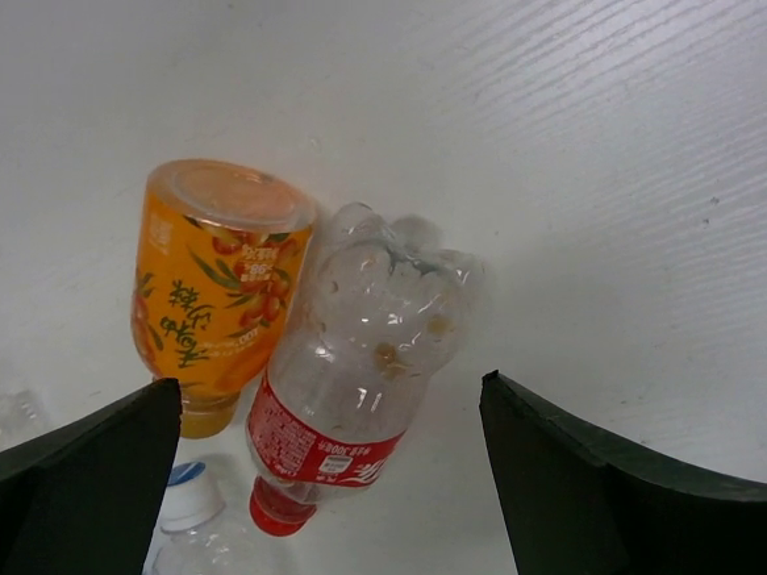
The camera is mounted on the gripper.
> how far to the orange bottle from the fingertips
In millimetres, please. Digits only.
61
